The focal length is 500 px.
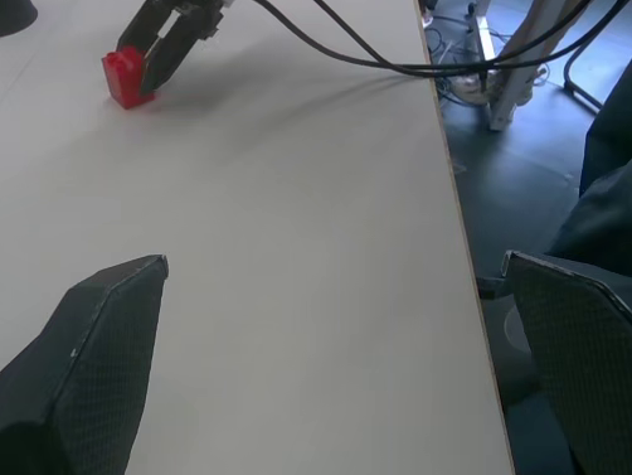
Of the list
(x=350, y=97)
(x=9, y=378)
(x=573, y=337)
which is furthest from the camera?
(x=350, y=97)

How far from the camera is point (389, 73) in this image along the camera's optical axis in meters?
0.432

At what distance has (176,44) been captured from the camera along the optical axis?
37.0 centimetres

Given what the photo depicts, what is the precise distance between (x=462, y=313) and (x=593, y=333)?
21.9 cm

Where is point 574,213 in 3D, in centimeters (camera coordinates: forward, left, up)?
(48.6, -24.5, 2.3)

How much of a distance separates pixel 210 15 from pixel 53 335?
355 mm

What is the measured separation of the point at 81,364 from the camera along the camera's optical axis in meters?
0.061

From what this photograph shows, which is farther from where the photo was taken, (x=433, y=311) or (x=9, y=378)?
(x=433, y=311)

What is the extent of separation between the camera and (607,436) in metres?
0.075

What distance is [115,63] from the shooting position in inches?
14.26

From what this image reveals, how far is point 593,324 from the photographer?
0.254ft

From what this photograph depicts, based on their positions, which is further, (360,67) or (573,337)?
(360,67)

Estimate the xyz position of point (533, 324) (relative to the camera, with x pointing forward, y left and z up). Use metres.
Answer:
(0.095, -0.040, -0.016)

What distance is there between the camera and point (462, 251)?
0.318 m

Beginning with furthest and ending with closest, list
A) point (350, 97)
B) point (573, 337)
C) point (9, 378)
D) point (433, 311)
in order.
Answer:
point (350, 97) → point (433, 311) → point (573, 337) → point (9, 378)

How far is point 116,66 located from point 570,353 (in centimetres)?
36.8

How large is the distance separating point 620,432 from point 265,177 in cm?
29.5

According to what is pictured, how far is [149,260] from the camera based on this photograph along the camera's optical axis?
0.093 meters

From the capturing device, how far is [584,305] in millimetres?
80

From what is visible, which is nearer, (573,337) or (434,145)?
(573,337)

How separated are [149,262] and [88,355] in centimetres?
3.1

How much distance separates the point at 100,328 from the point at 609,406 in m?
0.074

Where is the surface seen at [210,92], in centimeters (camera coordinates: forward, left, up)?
(40.3, 8.7, 11.9)
